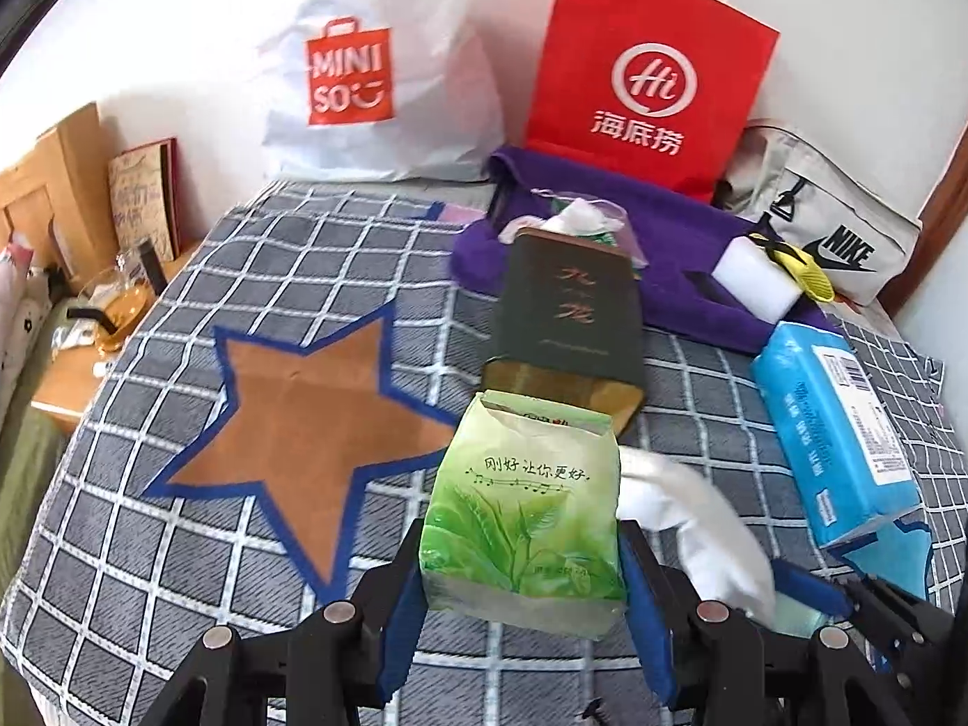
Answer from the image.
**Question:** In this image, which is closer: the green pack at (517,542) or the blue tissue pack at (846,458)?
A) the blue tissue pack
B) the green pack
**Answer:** B)

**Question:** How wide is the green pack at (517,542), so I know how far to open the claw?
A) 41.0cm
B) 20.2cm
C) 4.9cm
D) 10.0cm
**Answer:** C)

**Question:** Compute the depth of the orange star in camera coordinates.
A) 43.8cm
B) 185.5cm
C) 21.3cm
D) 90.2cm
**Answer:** C)

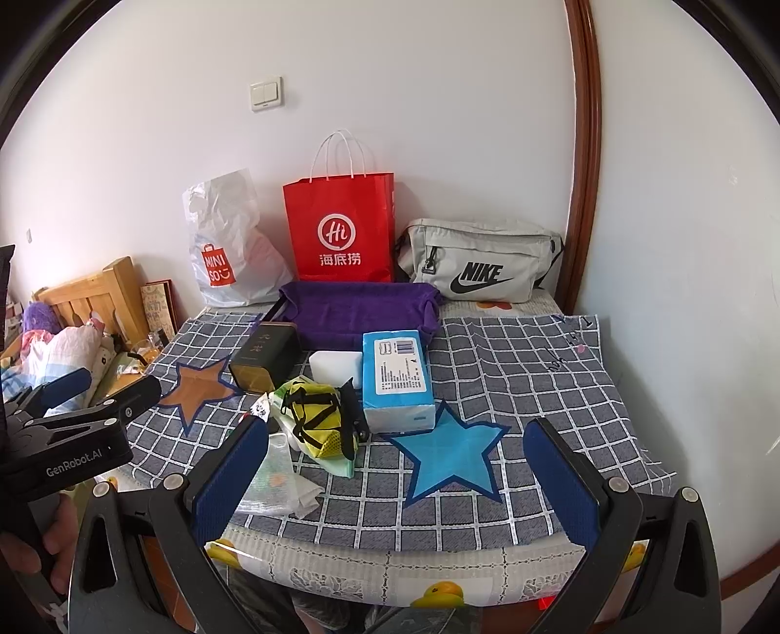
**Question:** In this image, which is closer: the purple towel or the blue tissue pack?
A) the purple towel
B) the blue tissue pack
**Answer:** B)

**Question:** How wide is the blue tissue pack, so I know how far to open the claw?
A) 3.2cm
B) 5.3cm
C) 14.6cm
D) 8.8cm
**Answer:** D)

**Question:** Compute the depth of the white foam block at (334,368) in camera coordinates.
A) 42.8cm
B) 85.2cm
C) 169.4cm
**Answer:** A)

